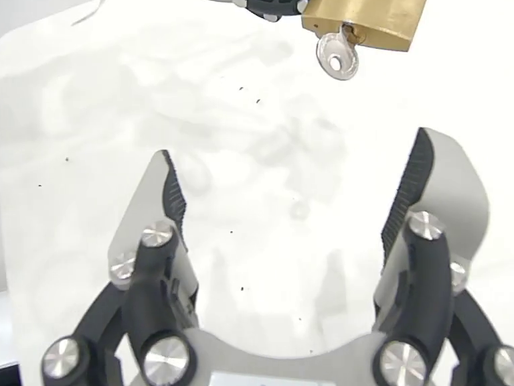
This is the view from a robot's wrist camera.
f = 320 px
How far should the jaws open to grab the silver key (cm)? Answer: The silver key: about 1.6 cm.
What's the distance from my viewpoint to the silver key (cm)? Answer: That's 13.2 cm.
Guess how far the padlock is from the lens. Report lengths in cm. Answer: Its depth is about 12.7 cm.
